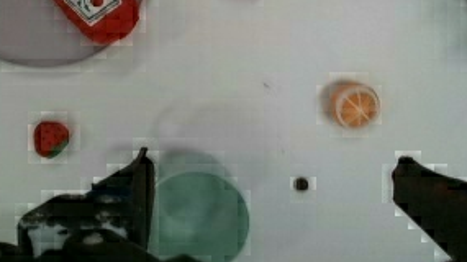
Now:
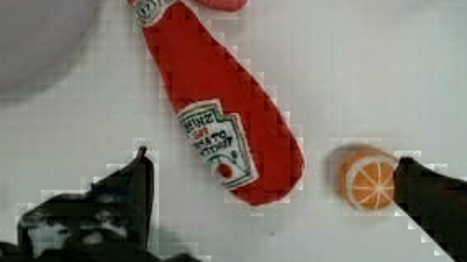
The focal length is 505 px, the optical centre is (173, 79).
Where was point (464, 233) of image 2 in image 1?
on the gripper
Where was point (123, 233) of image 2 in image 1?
on the gripper
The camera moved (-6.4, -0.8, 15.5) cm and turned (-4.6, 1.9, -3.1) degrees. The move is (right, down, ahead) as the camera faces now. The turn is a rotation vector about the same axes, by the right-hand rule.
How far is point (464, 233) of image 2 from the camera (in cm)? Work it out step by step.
Same point in image 1: it moves with the camera, so can't triangulate
Depth ≈ 13.2 cm
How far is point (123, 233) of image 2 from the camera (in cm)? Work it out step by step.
Same point in image 1: it moves with the camera, so can't triangulate
Depth ≈ 10.8 cm
